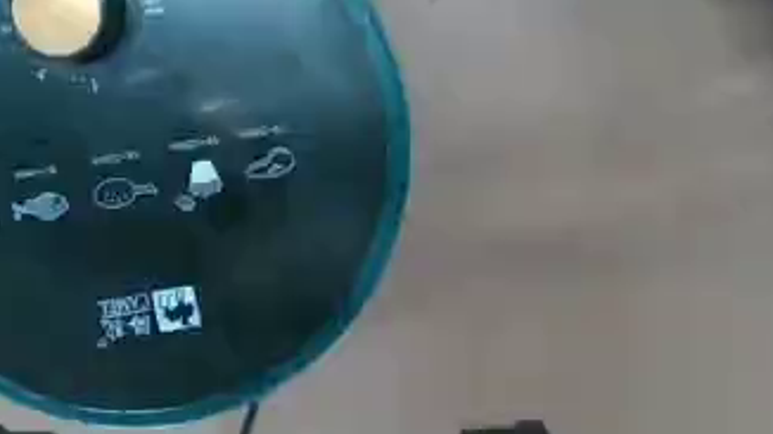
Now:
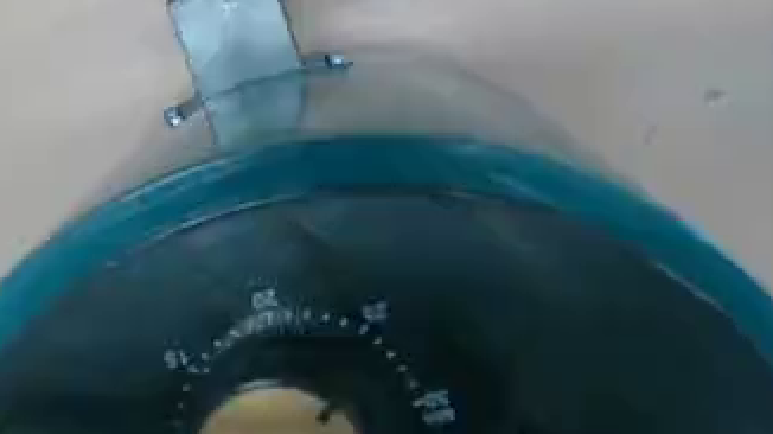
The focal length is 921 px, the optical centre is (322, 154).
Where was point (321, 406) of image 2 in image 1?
out of view
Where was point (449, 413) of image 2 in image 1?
[160, 10]
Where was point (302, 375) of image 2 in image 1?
out of view
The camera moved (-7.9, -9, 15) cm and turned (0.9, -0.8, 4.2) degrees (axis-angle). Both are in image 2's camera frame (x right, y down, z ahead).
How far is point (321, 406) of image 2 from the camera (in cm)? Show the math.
Match in image 1: out of view, so can't triangulate
Estimated depth: about 15.1 cm
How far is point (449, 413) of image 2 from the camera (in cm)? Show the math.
Match in image 1: (160, 10)
Lens distortion: small
Corrected for the turn = (160, 10) rotated by (-0.9, 0.8, -4.2) degrees = (164, 37)
Disparity in y = 37 - 413 = -376 px
Pixels from centre = 37 - 154 = -117 px
Depth = (focal length * move down - pixels from centre * move ahead) / disparity = (921 * (-9) - (-117) * 15) / (-376) = (-8289 - (-1755)) / (-376) = -6534 / (-376) = 17.4 cm
